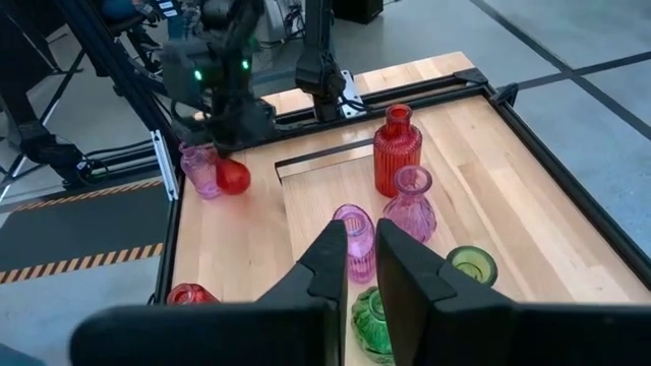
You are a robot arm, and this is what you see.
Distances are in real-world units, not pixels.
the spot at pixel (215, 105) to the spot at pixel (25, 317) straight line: 1.70 m
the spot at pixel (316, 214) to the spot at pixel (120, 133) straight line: 2.27 m
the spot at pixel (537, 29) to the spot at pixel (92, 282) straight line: 3.35 m
